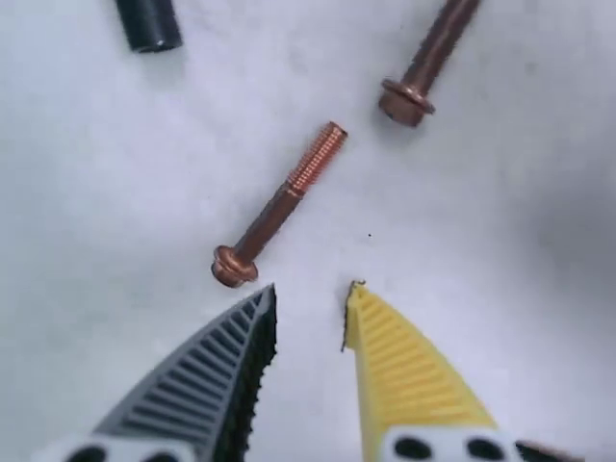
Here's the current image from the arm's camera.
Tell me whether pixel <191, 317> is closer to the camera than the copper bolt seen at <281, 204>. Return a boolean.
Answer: False
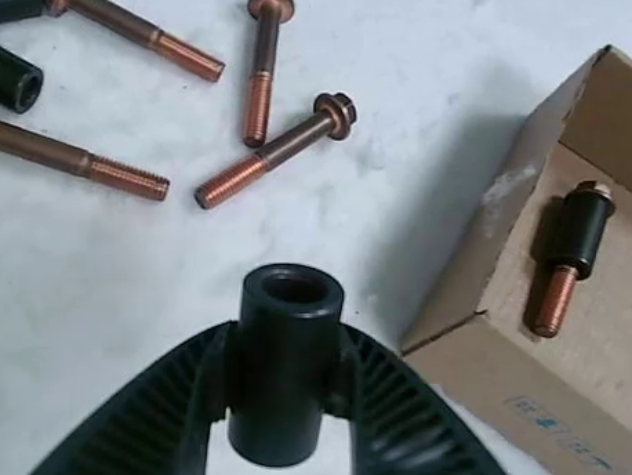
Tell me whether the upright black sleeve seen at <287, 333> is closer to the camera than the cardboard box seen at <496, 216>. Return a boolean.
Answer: True
